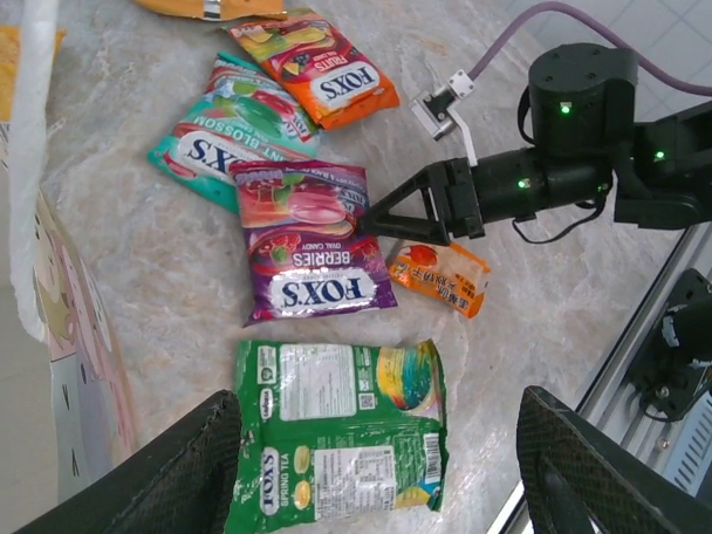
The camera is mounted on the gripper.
### To get the orange-yellow packet near (451, 275) closer to the gripper, should someone slide it right or left in the camera image?
A: left
B: right
A

### With image rows numbered from the top starting at zero, is the row number of the orange-yellow packet near (451, 275) larger than that of the teal packet near (246, 118)?
A: no
B: yes
B

### With a gradient filter shading the lower part of the frame, which of the orange-yellow packet near (451, 275) or the teal packet near (246, 118) receives heavier shading?
A: the orange-yellow packet
B: the teal packet
A

### Are both of these false from the camera's view: 'the orange-yellow packet near (451, 275) is right of the gripper' and 'the gripper is left of the orange-yellow packet near (451, 275)'?
A: no
B: yes
A

